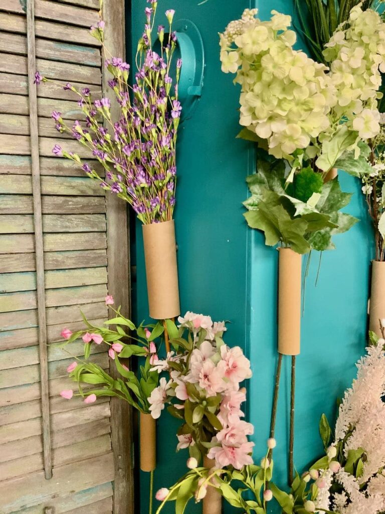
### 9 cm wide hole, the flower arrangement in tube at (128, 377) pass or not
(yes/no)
No

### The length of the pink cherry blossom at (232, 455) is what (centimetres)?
6.8 cm

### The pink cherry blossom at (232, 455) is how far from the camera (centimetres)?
103.5 cm

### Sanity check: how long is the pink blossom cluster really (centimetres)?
26.0 cm

